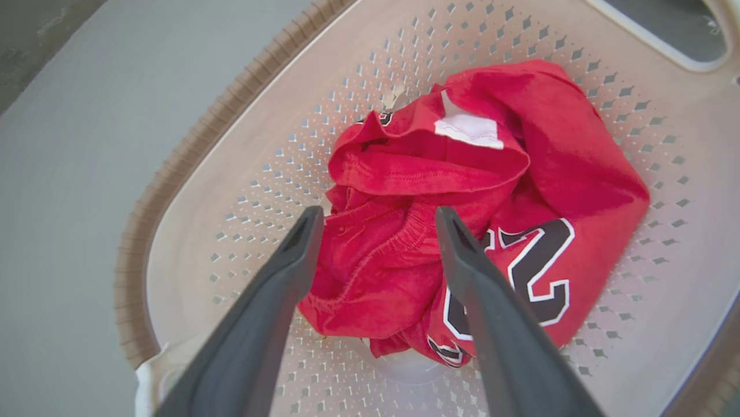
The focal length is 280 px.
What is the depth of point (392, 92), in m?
0.210
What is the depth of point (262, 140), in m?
0.146
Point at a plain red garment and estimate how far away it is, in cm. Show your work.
Pixel: (393, 254)
Edges: (334, 182), (628, 244)
Size in pixels = √((628 - 334)² + (244 - 182)²) = 300 px
True size ≈ 19.8 cm
Depth = focal length · true size / size in pixels = 280 · 19.8 / 300 = 18.5 cm
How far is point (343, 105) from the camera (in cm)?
18.2
